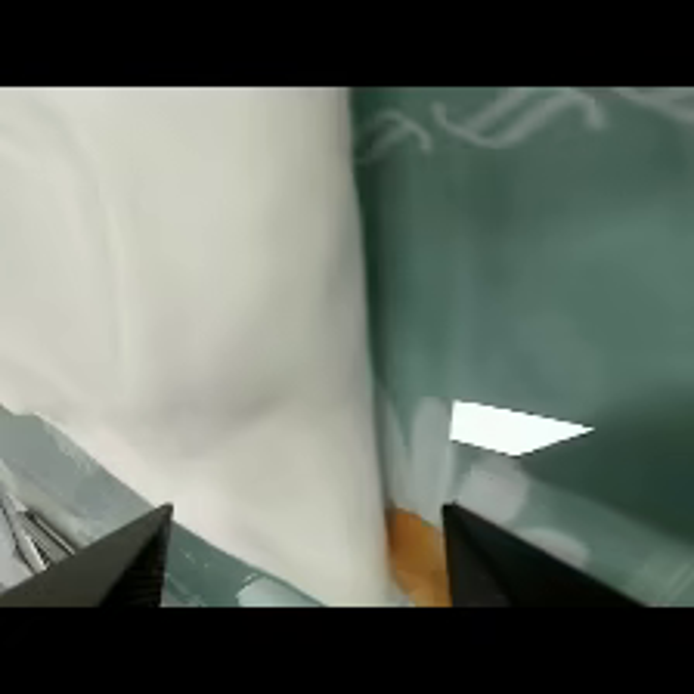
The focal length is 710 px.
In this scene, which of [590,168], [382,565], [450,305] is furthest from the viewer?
[382,565]

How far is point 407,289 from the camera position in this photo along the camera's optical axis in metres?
0.162

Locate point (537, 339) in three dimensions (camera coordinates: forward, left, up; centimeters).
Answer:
(14.0, -4.6, 0.9)

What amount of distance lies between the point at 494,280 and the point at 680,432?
0.044 m

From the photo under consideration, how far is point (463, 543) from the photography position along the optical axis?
177 mm

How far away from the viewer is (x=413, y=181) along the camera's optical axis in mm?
145

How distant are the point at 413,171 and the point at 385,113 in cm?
1.3

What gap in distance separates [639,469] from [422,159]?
0.073 m

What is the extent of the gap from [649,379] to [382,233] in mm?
64

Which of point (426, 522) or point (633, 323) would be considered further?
point (426, 522)

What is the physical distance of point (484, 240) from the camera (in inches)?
5.45

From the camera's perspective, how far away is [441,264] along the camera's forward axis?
150 mm

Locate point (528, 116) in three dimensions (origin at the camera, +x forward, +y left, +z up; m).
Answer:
(0.119, -0.038, 0.045)

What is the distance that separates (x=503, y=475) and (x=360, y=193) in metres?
0.073

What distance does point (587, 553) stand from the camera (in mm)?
157

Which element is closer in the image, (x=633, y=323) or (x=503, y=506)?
(x=633, y=323)

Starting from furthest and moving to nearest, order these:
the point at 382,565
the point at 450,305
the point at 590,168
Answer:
the point at 382,565 > the point at 450,305 > the point at 590,168

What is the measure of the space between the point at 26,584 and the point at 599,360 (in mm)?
118

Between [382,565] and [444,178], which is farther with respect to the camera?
[382,565]

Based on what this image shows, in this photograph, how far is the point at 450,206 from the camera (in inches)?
5.54

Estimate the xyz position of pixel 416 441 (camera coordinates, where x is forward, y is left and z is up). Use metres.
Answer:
(0.187, -0.030, -0.015)

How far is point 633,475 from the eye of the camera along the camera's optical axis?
137 millimetres

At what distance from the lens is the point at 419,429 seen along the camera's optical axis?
0.183 m
